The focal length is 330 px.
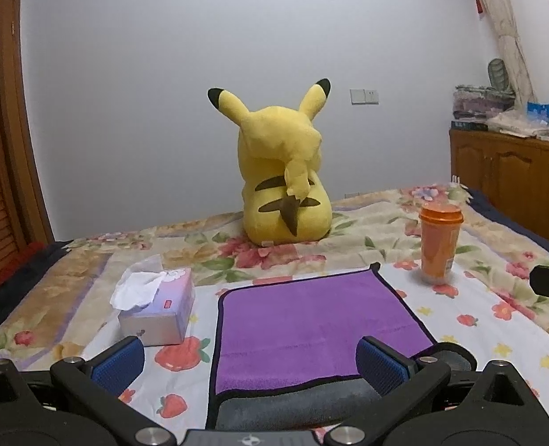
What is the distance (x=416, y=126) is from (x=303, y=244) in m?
1.47

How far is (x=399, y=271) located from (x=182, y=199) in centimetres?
142.7

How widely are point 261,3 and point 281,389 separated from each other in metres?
1.88

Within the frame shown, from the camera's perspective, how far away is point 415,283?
0.55 metres

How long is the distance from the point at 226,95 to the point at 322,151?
1.01 metres

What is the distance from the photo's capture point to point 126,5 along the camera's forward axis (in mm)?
1434

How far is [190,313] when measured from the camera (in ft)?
1.68

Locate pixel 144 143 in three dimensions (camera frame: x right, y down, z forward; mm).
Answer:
(-702, -454, 1679)

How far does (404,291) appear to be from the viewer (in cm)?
52.4

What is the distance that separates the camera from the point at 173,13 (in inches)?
58.93

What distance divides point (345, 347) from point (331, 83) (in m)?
1.65

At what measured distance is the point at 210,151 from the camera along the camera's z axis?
174.6 cm

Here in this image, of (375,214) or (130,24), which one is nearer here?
(375,214)

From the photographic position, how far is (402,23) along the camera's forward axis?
1.65m

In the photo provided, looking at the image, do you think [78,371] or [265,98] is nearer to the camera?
[78,371]

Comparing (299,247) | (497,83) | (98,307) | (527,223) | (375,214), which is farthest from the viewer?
(497,83)

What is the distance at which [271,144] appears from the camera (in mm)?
761

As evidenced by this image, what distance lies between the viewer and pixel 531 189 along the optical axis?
4.011ft

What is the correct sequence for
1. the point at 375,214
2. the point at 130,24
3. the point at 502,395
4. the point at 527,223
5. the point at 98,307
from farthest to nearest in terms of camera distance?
the point at 130,24 > the point at 527,223 > the point at 375,214 > the point at 98,307 > the point at 502,395

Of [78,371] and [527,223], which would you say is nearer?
[78,371]

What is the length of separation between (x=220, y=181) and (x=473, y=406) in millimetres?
1792

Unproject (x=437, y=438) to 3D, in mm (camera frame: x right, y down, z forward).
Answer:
(35, 42, 51)

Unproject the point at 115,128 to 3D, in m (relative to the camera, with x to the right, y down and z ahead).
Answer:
(-0.867, -0.549, 1.630)
